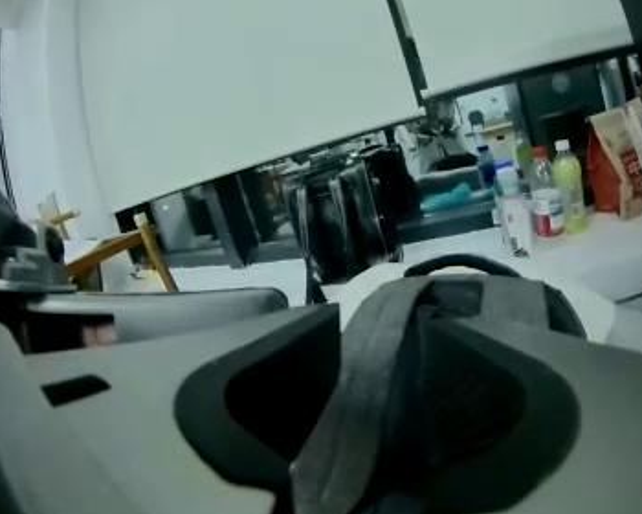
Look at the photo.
How far from the camera would you say the spot at (360, 186) is?
0.620 m

Say whether the spot at (354, 294) is located less than 0.2 m from the camera that shot this.
no

does the spot at (411, 15) sit closer to the lens than the spot at (299, 243) does
yes

